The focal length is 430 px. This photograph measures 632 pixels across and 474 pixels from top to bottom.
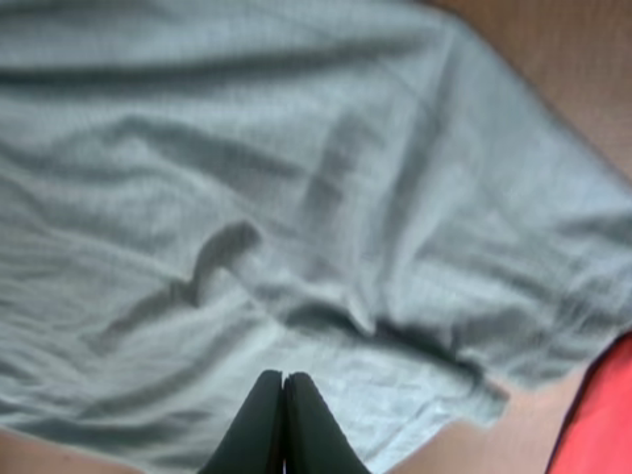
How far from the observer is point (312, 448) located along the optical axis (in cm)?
6.1

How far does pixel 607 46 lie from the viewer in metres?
0.151

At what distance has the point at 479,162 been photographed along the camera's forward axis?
0.174 m

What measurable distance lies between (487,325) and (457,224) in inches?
2.49

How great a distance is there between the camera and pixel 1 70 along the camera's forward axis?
16.8cm

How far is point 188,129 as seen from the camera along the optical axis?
176mm

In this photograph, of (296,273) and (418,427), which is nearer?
(296,273)

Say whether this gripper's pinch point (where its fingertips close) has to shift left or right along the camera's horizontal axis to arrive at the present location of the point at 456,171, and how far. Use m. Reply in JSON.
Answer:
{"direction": "right", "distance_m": 0.064}

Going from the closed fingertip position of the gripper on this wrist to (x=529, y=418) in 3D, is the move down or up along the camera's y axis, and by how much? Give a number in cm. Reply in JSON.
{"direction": "down", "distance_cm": 7.0}

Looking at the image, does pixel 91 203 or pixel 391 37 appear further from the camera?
pixel 91 203

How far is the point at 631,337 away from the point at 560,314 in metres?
0.032

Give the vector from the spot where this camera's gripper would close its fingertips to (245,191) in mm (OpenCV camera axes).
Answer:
(-24, -55, 95)

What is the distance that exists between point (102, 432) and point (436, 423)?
9.59 inches

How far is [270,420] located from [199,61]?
13.9 centimetres

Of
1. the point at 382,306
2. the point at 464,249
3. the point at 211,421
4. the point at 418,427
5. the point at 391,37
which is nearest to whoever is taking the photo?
the point at 391,37

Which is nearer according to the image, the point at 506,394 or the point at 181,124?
the point at 181,124

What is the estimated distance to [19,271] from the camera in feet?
0.757

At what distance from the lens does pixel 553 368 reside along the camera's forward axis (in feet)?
0.761

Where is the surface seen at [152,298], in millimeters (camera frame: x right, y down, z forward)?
(-91, 34, 229)

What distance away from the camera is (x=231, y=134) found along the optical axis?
17.6 cm

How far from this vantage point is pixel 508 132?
0.167m

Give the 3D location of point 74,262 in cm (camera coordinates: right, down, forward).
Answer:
(-13.2, 1.4, 22.2)

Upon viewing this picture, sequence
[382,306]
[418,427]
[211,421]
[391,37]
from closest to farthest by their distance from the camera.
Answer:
[391,37] → [382,306] → [418,427] → [211,421]

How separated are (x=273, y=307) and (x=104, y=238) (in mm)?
94

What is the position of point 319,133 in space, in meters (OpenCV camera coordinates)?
(0.001, -0.042, 0.173)

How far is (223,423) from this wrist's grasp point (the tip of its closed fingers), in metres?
0.223

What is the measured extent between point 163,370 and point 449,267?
0.600 feet
